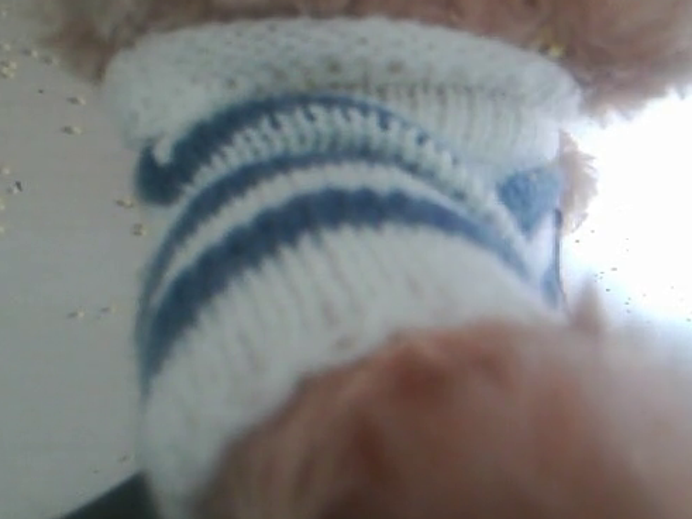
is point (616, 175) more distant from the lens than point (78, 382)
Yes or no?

Yes.

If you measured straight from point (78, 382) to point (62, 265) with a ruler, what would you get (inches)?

approx 1.4 in

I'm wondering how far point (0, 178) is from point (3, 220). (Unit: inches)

About 0.4 in apart.

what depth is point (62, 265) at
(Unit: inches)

I'd say 7.9 in.

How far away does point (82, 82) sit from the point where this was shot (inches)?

It's about 7.8 in away.

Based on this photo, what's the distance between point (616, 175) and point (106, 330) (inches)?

Somewhere around 14.2 in.

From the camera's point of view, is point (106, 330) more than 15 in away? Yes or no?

No.

